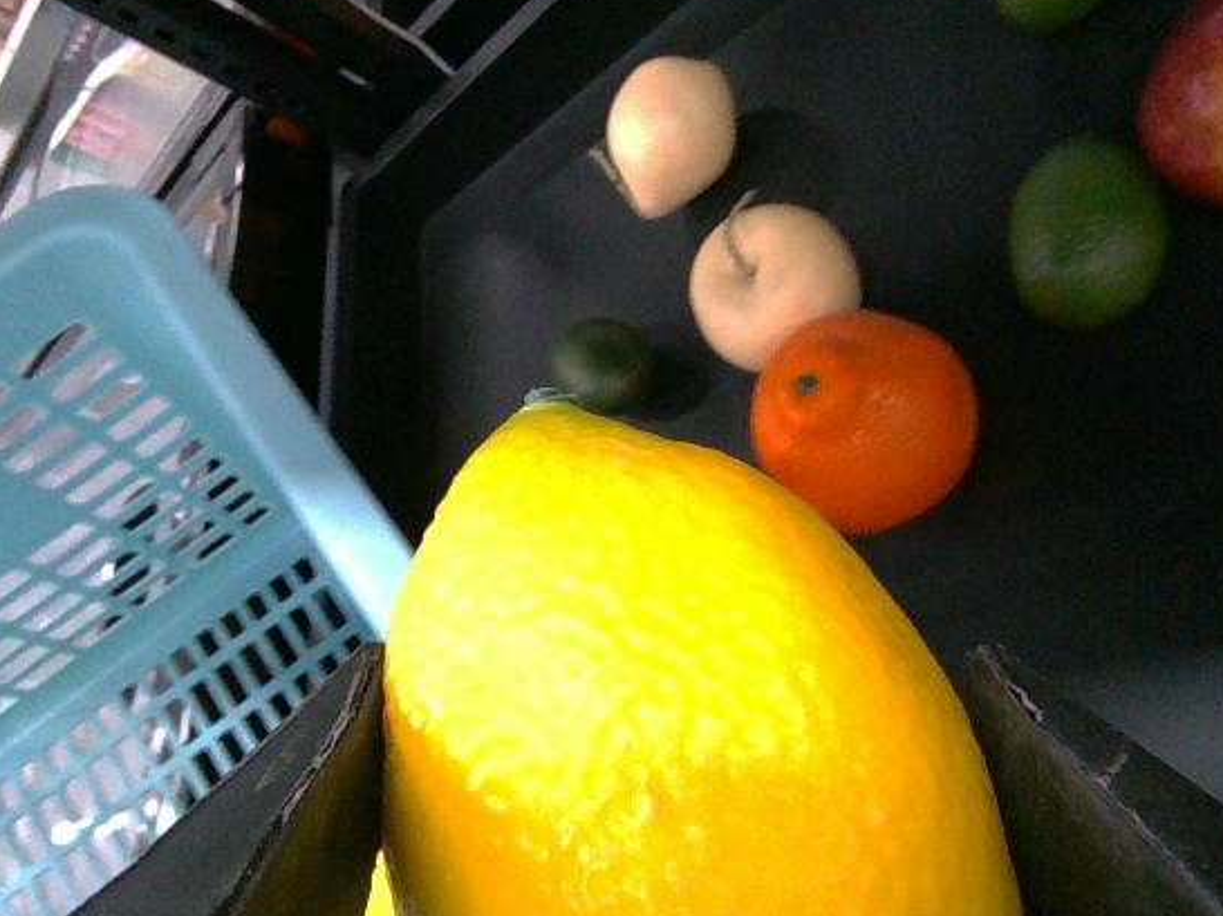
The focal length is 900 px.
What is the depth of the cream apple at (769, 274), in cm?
43.4
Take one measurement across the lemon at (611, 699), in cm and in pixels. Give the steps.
True span ≈ 5.4 cm
Endpoints: (386, 699), (957, 699)
Span in the image = 957 − 386 = 571 px
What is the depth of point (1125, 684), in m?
0.333
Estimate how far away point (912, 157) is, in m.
0.457
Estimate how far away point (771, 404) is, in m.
0.380
